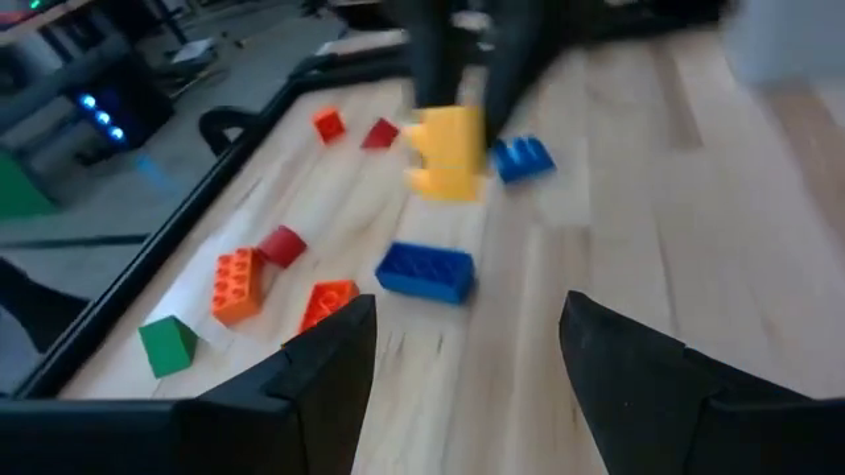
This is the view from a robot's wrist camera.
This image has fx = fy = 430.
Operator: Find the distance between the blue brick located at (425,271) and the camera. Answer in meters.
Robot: 0.297m
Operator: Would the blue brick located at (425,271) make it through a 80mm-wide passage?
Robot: Yes
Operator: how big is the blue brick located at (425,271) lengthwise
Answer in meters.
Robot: 0.070m
